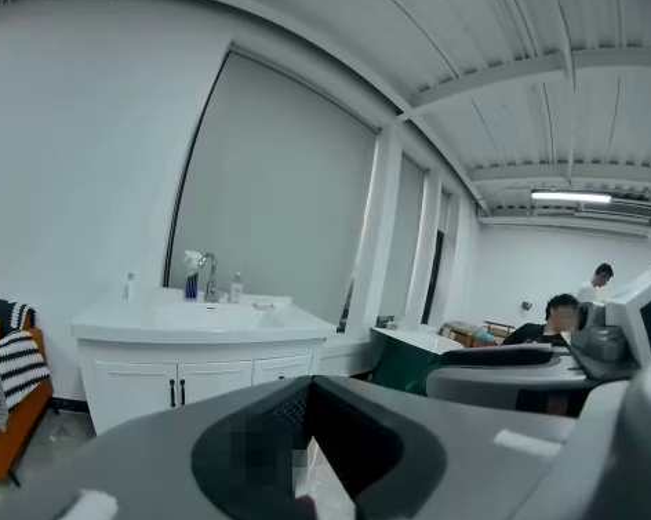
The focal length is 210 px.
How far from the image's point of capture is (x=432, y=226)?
2.56 meters

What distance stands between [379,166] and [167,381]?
2264 mm

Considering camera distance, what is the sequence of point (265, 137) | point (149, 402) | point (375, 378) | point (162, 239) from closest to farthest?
point (149, 402), point (162, 239), point (265, 137), point (375, 378)

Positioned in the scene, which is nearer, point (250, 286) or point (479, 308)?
point (250, 286)

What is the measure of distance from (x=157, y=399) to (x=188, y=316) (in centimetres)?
33.5

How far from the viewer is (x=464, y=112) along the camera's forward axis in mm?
1852

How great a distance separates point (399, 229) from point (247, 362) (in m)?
2.15

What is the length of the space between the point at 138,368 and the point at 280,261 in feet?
3.64

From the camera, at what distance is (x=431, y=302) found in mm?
3104

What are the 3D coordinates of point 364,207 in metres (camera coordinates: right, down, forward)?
(0.384, -0.516, 2.012)

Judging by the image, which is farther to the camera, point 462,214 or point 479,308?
point 479,308

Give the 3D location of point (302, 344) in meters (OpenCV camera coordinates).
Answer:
(-0.100, 0.374, 0.872)

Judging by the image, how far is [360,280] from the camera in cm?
194.5

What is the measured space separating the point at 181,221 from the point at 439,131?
2.89 m

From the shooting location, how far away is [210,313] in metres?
0.81

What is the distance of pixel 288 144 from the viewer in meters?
1.45

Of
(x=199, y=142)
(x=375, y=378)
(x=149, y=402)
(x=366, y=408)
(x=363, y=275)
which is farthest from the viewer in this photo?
(x=363, y=275)

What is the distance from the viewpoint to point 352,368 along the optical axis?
1800 mm

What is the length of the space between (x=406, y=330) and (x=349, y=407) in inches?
110.85

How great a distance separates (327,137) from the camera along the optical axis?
166.7cm

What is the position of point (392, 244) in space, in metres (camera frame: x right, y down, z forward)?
(0.751, -0.177, 2.301)

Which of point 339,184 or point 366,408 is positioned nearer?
point 366,408

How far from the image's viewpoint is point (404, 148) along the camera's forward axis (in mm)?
2295
